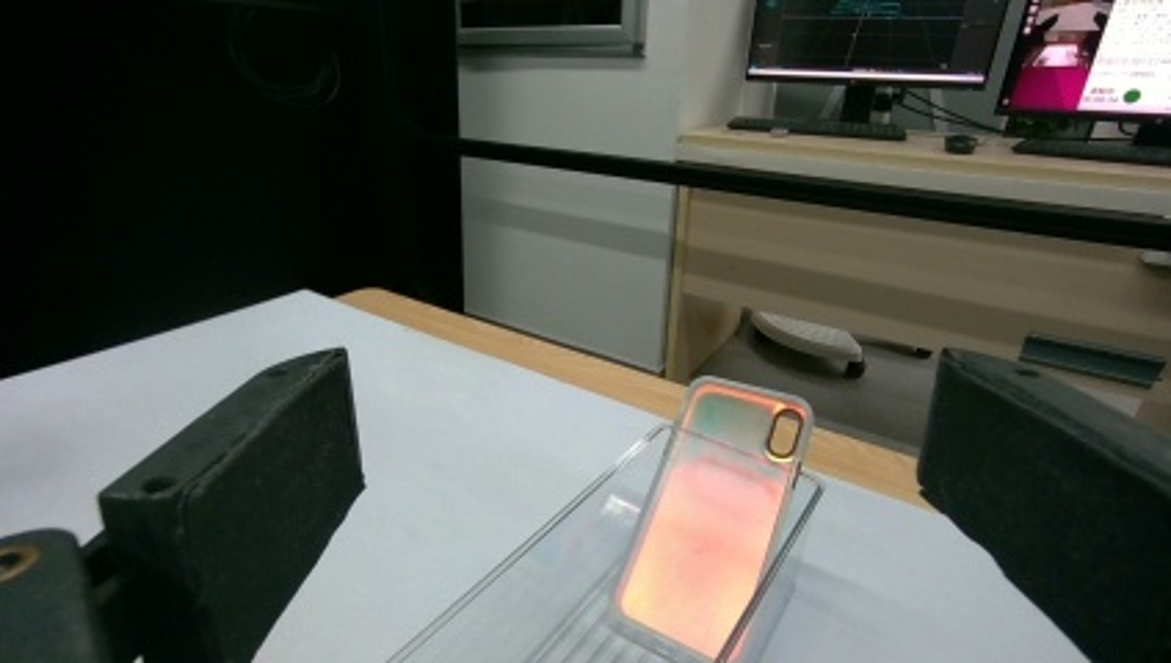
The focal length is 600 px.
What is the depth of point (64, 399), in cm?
50.5
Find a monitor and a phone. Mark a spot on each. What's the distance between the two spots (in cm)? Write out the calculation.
Monitor: pixel (863, 45), depth ≈ 154.4 cm
Phone: pixel (713, 515), depth ≈ 32.1 cm
Offset in the image plane ≈ 106.2 cm
Depth offset = 154.4 − 32.1 = 122.3 cm
Distance = √(offset in the image plane² + depth offset²) = √(106.2² + 122.3²) = 162.0 cm
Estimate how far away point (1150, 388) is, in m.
1.133
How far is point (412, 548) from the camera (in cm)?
36.2
